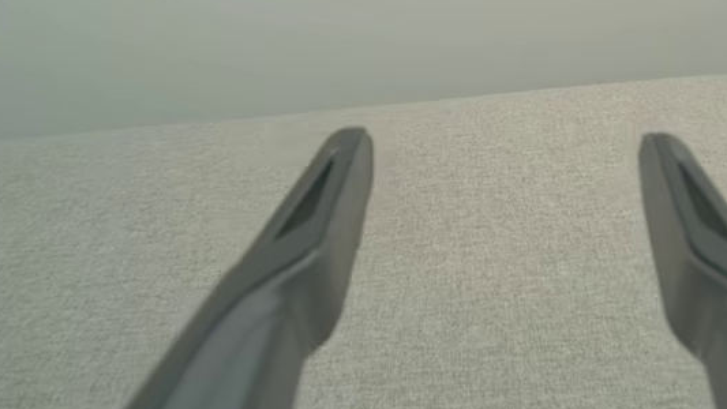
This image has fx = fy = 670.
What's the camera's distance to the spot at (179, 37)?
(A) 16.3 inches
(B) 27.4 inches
B
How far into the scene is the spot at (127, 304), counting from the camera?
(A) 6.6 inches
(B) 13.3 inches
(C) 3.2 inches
B
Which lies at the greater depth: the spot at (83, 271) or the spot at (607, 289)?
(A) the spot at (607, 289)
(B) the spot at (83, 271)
B
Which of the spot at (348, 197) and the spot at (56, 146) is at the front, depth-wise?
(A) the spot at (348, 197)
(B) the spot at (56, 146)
A
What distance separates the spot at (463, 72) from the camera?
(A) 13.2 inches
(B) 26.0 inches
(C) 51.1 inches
B
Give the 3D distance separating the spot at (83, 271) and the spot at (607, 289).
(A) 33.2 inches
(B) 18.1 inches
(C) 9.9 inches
C
